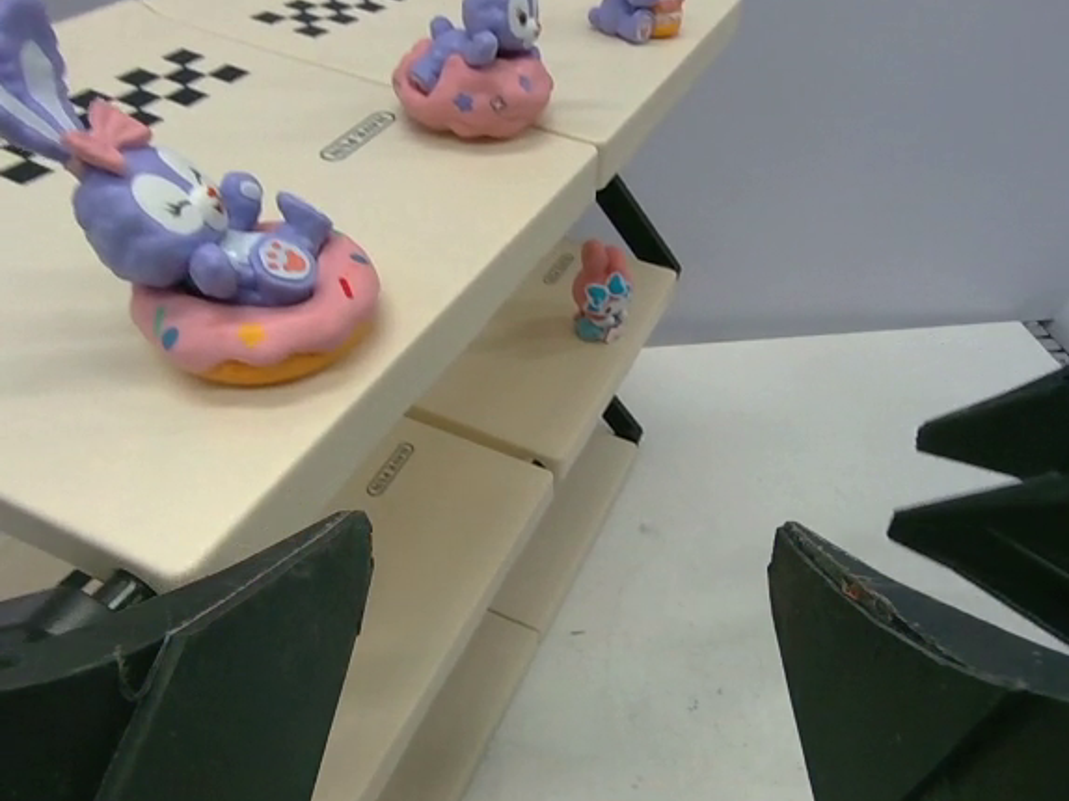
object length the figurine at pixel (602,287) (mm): 70
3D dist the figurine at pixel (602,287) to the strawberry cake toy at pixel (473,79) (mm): 240
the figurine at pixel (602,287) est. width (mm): 39
